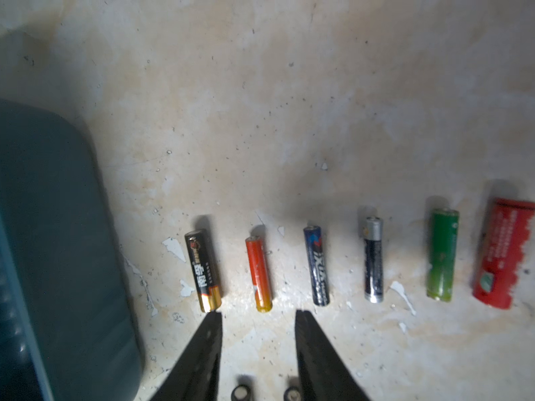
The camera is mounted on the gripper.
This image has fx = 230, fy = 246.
Range to the grey-capped battery @ (372,233) in metres? A rough figure will do.
Answer:
Approximately 0.12m.
how far sideways is the teal storage box @ (28,327) from the tool tip
Use metres. A rough figure will do.
Answer:
Maybe 0.11m left.
How do I reposition the tool tip sideways and up or down so it's aimed at the grey-capped battery @ (372,233) in metres? A rough figure will do.
Answer:
That's 0.06m right and 0.02m up.
What's the camera's distance to the orange battery @ (253,241) in metres? A rough figure will do.
Answer:
Around 0.13m.
